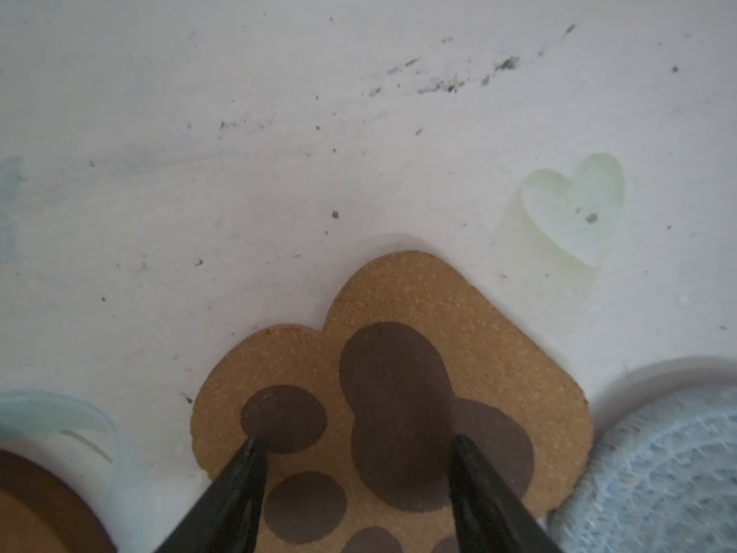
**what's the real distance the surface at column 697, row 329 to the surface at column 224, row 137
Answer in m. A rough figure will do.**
0.16 m

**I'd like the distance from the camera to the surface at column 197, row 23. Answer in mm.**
99 mm

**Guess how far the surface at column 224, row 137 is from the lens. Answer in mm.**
100 mm

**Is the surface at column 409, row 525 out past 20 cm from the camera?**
Nope

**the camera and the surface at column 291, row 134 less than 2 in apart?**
Nope

